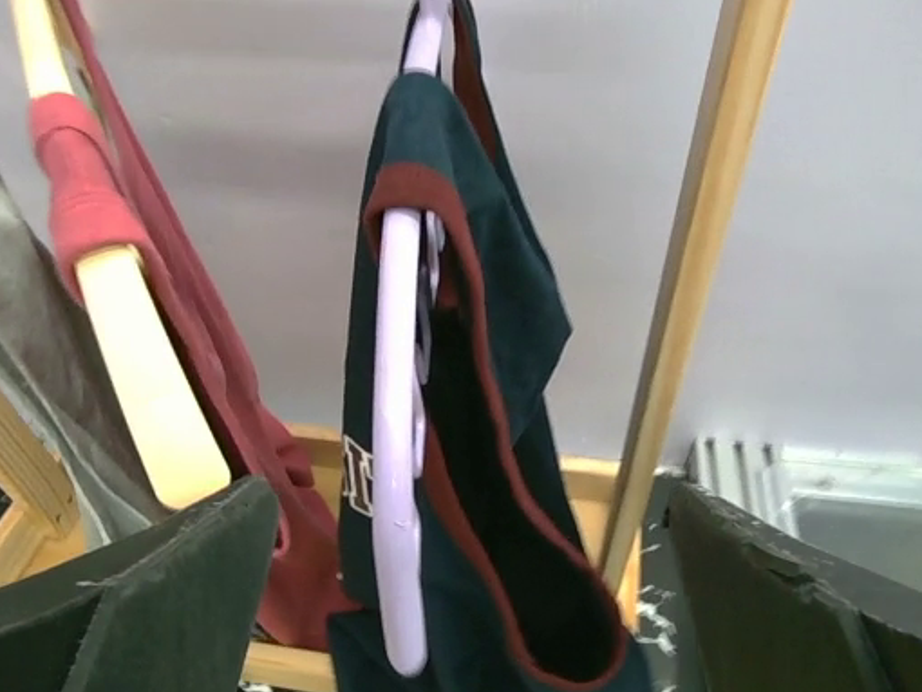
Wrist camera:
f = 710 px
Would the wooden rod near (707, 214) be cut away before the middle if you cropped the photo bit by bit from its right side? yes
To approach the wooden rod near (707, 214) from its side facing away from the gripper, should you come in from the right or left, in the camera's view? right
